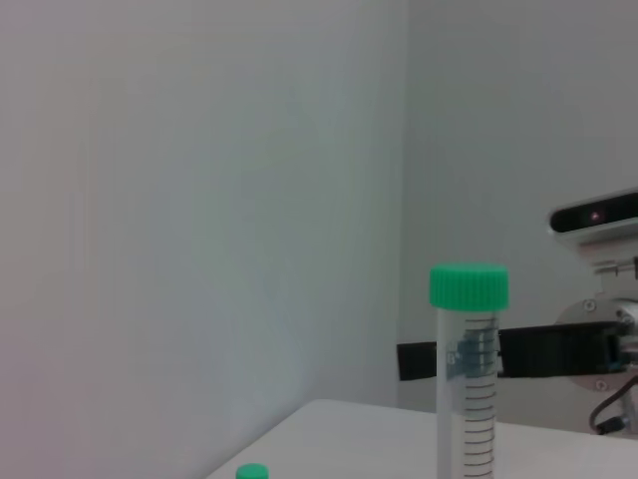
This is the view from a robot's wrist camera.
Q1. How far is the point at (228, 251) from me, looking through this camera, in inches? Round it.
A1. 26 inches.

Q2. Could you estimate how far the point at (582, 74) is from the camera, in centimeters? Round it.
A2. Around 100 centimeters.

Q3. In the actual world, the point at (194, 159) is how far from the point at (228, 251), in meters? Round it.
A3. I get 0.11 meters.

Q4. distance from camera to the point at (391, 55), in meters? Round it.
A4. Around 1.06 meters.

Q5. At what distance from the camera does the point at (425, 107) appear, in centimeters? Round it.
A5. Its depth is about 112 centimeters.

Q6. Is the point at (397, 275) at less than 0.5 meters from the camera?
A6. No

